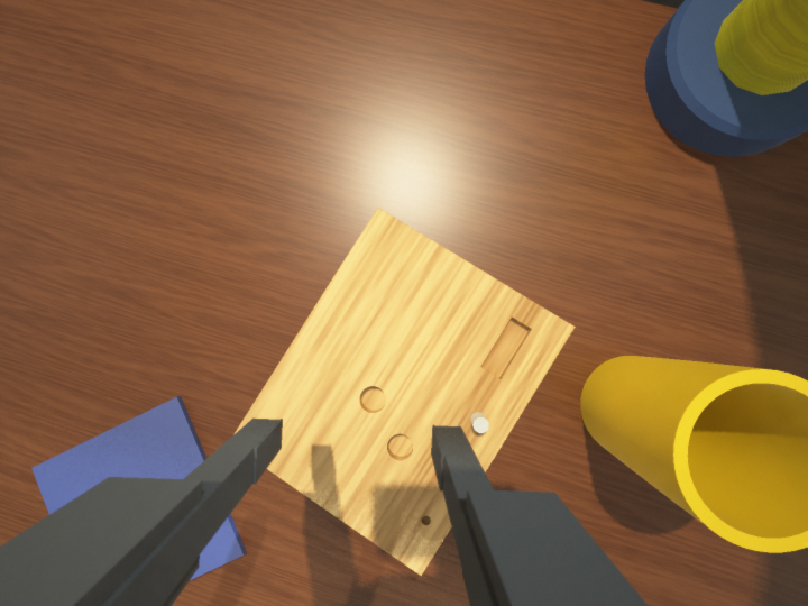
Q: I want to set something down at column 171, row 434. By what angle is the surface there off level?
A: 0 degrees
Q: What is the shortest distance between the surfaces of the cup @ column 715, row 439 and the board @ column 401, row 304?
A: 2.2 cm
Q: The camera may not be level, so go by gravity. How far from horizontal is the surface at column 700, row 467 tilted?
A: 88 degrees
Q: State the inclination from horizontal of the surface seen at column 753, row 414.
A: 88 degrees
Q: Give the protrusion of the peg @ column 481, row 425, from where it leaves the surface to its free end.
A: 1.0 cm
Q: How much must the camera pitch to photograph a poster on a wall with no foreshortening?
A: 85 degrees
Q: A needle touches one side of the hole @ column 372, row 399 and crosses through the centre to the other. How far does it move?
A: 1.4 cm
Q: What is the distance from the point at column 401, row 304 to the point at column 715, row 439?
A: 15.5 cm
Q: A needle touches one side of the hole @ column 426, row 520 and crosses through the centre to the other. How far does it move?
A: 0.5 cm
